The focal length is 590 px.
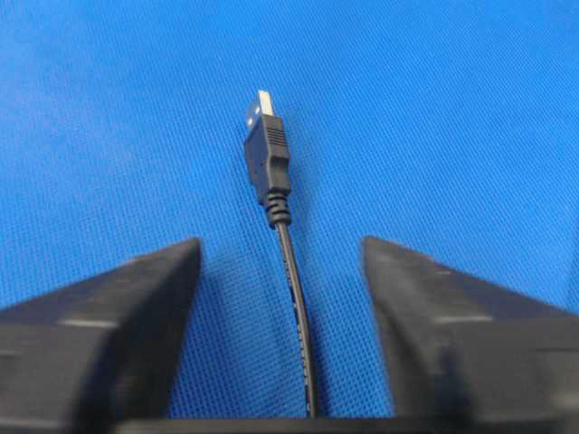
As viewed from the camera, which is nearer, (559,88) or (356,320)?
(356,320)

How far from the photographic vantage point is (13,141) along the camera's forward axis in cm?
18.8

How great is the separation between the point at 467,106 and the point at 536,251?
0.060m

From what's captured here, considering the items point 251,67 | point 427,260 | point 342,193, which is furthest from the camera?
point 251,67

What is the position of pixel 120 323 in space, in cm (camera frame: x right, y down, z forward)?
(-2.7, 1.6, 9.6)

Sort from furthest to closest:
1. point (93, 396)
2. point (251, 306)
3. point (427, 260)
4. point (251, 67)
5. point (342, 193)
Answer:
point (251, 67)
point (342, 193)
point (251, 306)
point (427, 260)
point (93, 396)

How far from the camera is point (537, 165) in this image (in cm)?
20.2

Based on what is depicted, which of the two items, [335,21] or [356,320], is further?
[335,21]

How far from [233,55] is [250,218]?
0.226ft

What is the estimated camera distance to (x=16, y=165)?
0.604 ft

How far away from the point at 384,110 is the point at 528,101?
5.5 cm

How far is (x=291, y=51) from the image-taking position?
0.219m

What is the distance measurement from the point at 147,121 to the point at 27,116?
0.128ft

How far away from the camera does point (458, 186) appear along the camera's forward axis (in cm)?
19.5

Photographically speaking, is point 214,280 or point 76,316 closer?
point 76,316

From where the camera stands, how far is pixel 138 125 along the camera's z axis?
196 mm

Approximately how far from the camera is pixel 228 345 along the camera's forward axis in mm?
162

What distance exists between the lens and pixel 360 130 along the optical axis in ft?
0.667

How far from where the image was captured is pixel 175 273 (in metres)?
0.127

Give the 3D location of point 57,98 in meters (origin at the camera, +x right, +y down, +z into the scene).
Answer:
(-0.077, -0.043, 0.199)

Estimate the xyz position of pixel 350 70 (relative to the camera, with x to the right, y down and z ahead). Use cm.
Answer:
(2.4, -5.7, 21.7)

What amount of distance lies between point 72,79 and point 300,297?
0.371 feet

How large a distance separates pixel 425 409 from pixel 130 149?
0.125m
